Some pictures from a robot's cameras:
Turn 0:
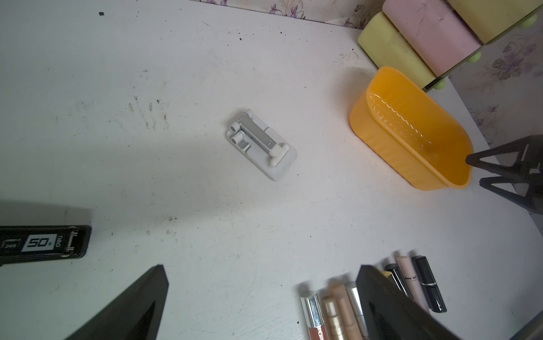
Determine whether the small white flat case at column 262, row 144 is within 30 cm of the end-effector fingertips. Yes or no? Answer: Yes.
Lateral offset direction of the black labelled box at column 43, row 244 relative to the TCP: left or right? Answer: left
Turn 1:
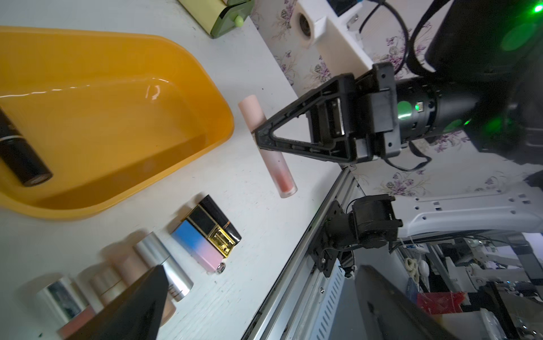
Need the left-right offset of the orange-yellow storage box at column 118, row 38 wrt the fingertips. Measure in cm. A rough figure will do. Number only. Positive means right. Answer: -17
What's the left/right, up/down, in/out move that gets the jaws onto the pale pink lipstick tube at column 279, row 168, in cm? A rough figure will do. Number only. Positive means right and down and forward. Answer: [1, -1, 9]
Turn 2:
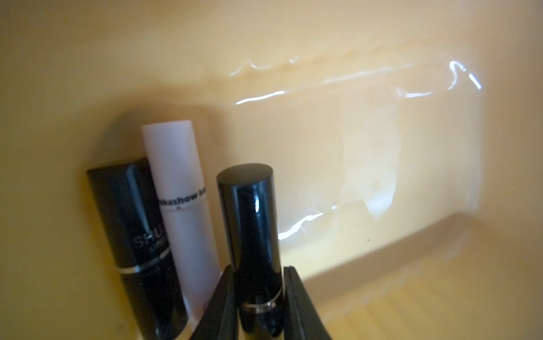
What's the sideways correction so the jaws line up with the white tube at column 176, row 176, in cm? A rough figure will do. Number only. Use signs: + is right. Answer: -4
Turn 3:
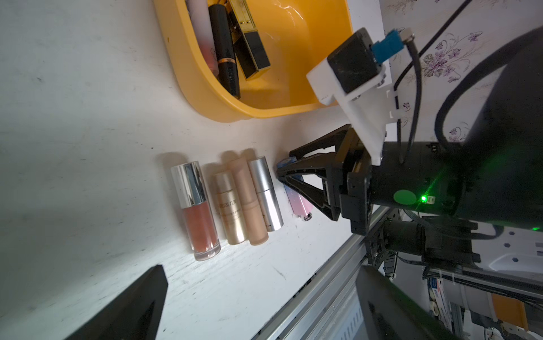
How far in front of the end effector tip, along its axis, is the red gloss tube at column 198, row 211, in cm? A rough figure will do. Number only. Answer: 6
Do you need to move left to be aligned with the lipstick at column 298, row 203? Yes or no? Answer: No.
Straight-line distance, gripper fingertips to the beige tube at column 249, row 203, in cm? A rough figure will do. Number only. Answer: 10
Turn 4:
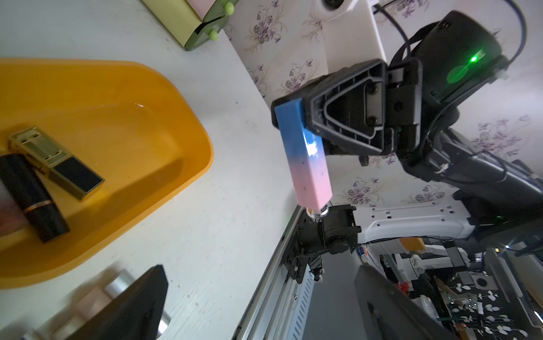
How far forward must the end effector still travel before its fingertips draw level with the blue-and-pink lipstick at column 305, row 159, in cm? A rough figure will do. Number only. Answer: 5
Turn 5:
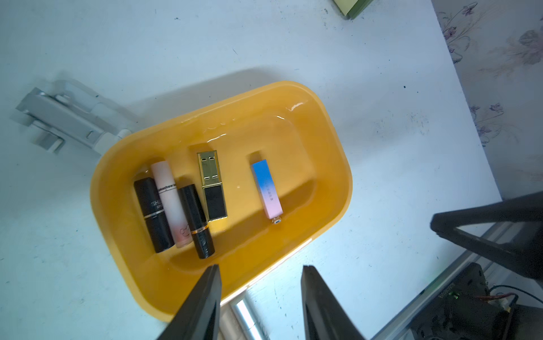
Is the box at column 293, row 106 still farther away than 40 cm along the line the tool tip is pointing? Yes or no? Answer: No.
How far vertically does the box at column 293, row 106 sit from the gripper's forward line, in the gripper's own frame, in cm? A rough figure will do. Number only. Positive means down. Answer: -4
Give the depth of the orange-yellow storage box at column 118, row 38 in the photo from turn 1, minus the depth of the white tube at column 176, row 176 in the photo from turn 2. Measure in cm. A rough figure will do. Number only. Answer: 14
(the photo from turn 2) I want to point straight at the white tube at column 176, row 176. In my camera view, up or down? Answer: up
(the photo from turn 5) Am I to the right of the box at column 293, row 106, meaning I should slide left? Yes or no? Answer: No.
